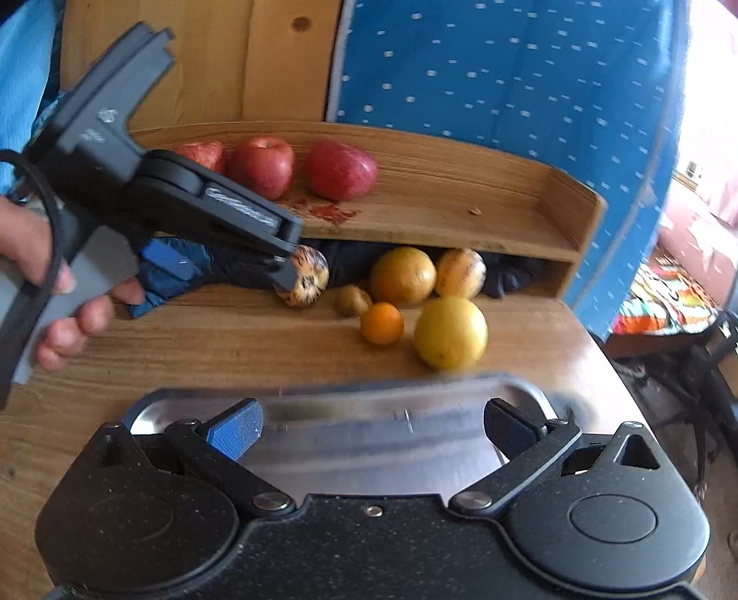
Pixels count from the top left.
Tell me the distance from the viewpoint to point <434, 238>. [cm] Digits only.

31.1

For this image, determine the depth of point <294, 29>. [cm] Digits only.

25.3

If I'm looking through this camera, how far away is point <137, 525>? [cm] Digits only.

4.1

How far is point <661, 253> from where the picture was taken? [cm] Digits only.

175.1

